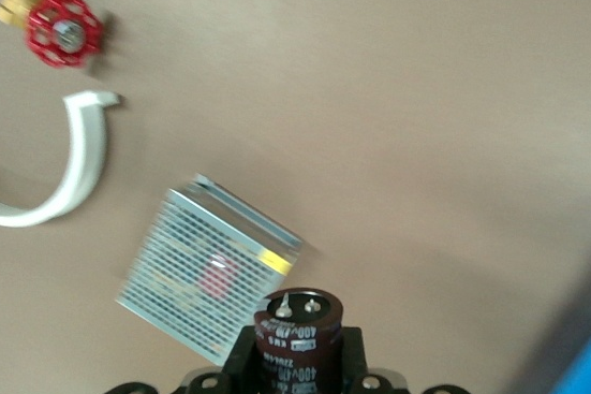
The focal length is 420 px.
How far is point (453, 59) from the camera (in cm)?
28.3
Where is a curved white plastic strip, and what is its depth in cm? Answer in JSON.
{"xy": [72, 166], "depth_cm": 31.9}
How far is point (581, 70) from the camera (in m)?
0.273
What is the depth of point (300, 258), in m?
0.336
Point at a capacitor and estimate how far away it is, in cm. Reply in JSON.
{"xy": [297, 364], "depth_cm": 12.8}
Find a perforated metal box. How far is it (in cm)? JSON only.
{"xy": [210, 273], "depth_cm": 31.0}
